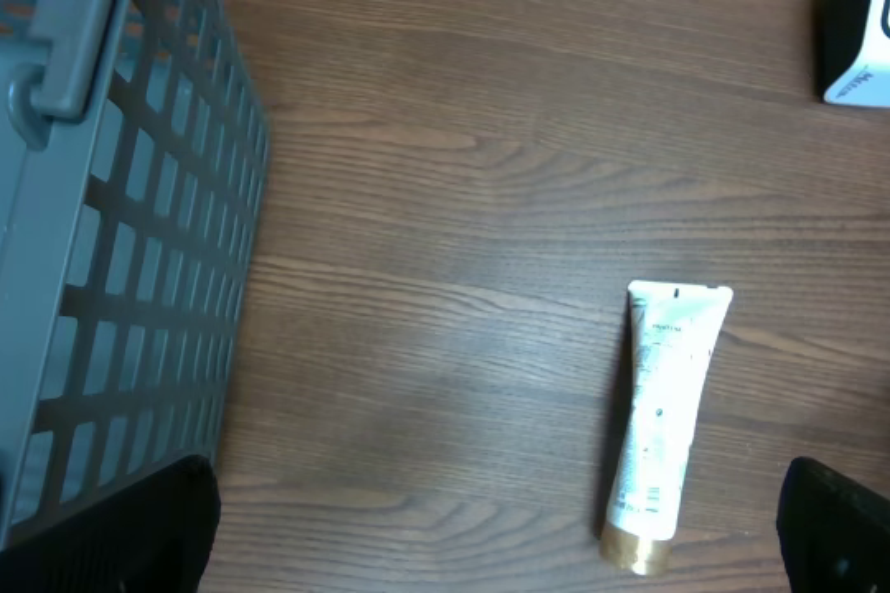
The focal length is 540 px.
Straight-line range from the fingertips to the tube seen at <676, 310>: 0.336 meters.
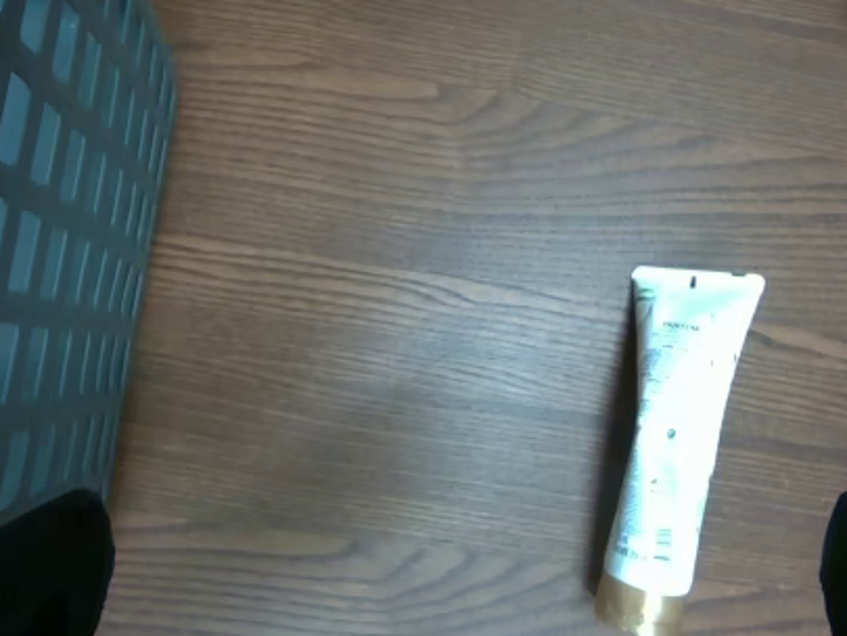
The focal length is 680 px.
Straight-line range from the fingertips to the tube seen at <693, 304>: 0.336 meters.
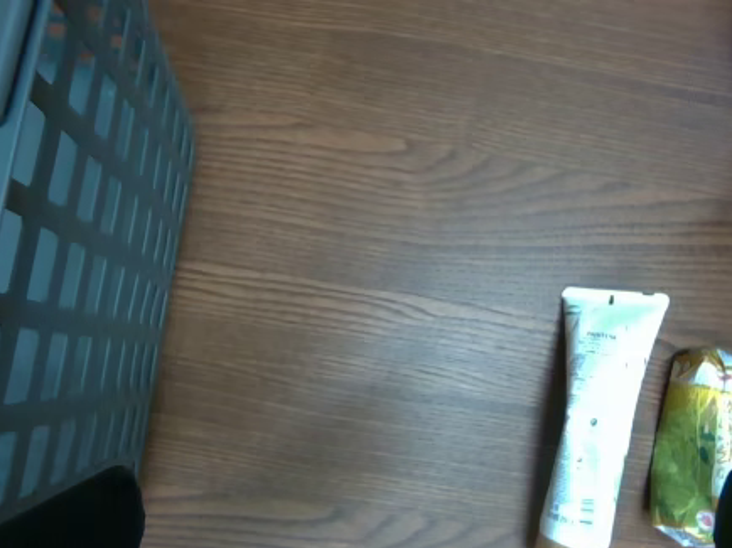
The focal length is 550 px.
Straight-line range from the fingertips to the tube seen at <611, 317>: 0.336 meters.
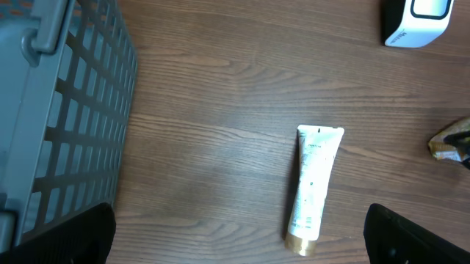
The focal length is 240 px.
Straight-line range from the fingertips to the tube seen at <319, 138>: 0.336 meters.
